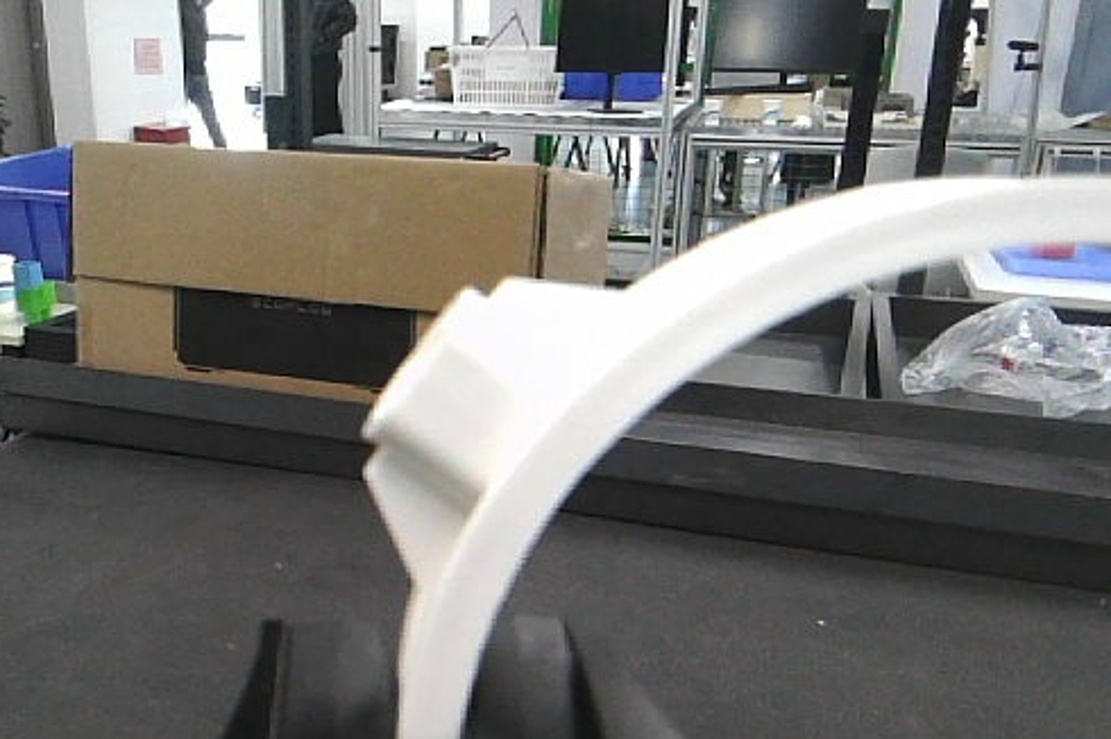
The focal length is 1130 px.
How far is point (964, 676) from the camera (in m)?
0.741
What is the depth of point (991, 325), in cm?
152.5
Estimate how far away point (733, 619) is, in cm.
80.6
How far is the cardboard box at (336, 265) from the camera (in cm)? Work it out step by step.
Physical span ~ 21.8 cm
Edge pixels: (330, 396), (343, 154)
Span in the image = sqrt((343 - 330)**2 + (396 - 154)**2) = 242 px
Depth = focal length * physical span / span in the image = 1130 * 21.8 / 242 = 101.8 cm
